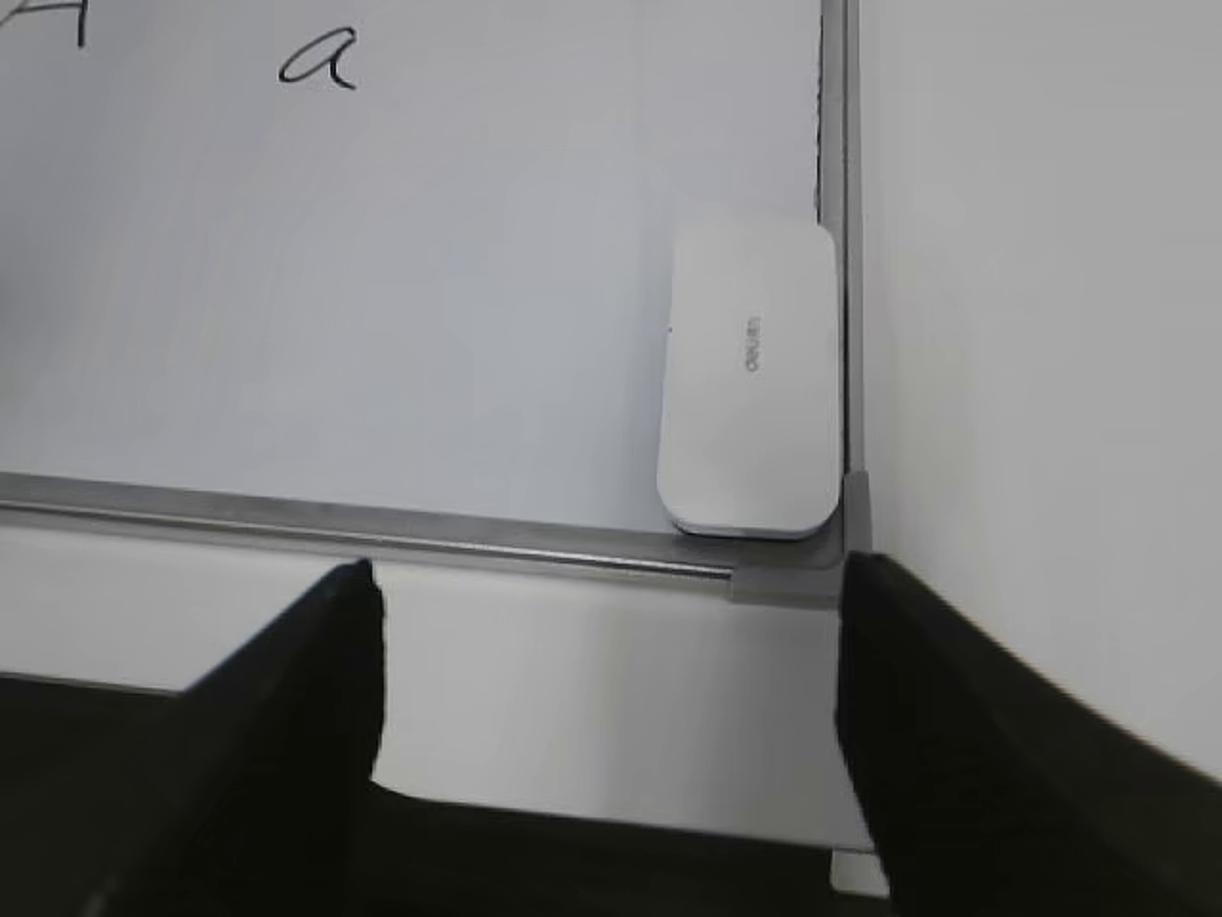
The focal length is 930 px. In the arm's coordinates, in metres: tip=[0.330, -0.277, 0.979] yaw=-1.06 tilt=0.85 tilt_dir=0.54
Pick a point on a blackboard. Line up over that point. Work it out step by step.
Blackboard: at (382, 526)
Where the gripper would land: (615, 758)
Gap right in the picture ≈ -0.086 m
Gap up in the picture ≈ 0.084 m
Picture right, in the arm's axes = (cos(yaw), sin(yaw)) = (cos(-1.06), sin(-1.06)) = (0.489, -0.872)
Picture up, in the arm's axes = (-sin(yaw), cos(yaw)) = (0.872, 0.489)
Move = gap right × picture right + gap up × picture up = -0.086 × (0.489, -0.872) + 0.084 × (0.872, 0.489) = (0.031, 0.116) m
Goal = tip + move = (0.330, -0.277) + (0.031, 0.116) = (0.361, -0.161) m
Distance to move = √(0.031² + 0.116²) = 0.120 m
Lined up to begin with (within 0.02 m)? 0.120 ≥ 0.02, so no
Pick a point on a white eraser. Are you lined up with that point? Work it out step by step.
White eraser: at (753, 379)
Where the gripper would land: (615, 758)
Gap right in the picture ≈ 0.051 m
Gap up in the picture ≈ 0.124 m
Picture right, in the arm's axes = (cos(yaw), sin(yaw)) = (cos(-1.06), sin(-1.06)) = (0.489, -0.872)
Picture up, in the arm's axes = (-sin(yaw), cos(yaw)) = (0.872, 0.489)
Move = gap right × picture right + gap up × picture up = 0.051 × (0.489, -0.872) + 0.124 × (0.872, 0.489) = (0.133, 0.016) m
Goal = tip + move = (0.330, -0.277) + (0.133, 0.016) = (0.463, -0.261) m
Distance to move = √(0.133² + 0.016²) = 0.134 m
Lined up (within 0.02 m)? 0.134 ≥ 0.02, so no
